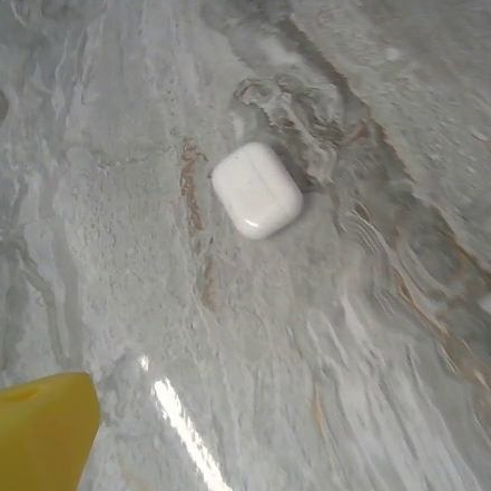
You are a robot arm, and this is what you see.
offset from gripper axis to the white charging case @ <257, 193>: 1 inch to the left; 1 inch down.
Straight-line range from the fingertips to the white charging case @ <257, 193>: 7 inches.
